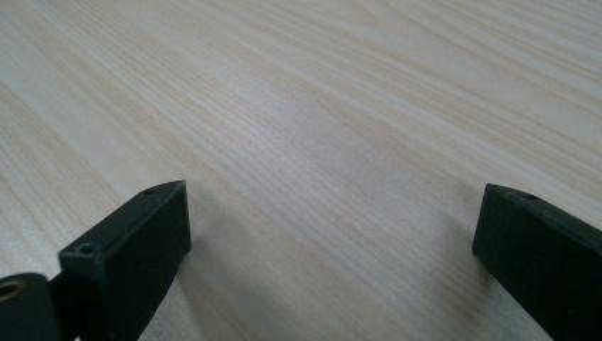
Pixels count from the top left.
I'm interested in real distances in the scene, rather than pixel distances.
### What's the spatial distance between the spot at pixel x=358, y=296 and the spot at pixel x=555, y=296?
4.8 cm

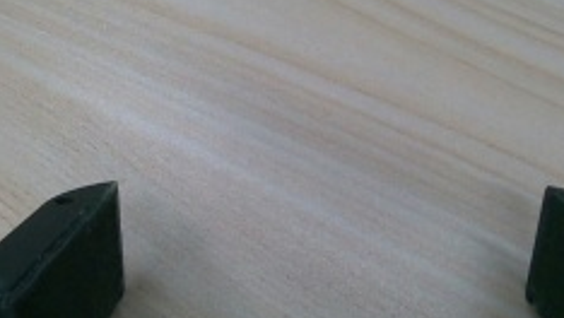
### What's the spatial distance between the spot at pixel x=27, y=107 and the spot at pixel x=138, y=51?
3.0 cm

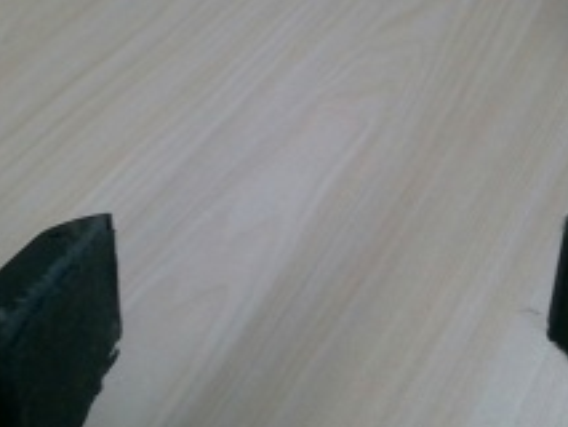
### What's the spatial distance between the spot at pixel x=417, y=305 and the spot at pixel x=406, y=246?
2.8 cm

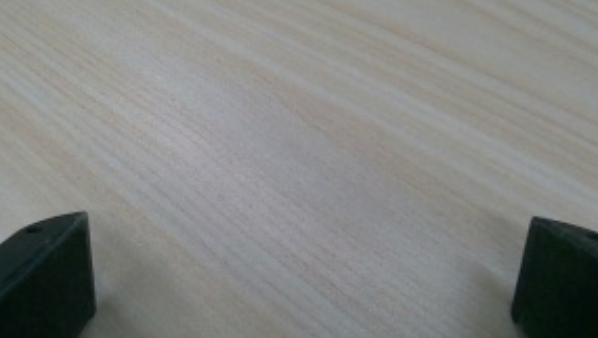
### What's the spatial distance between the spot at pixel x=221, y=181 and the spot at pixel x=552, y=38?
11.0 cm

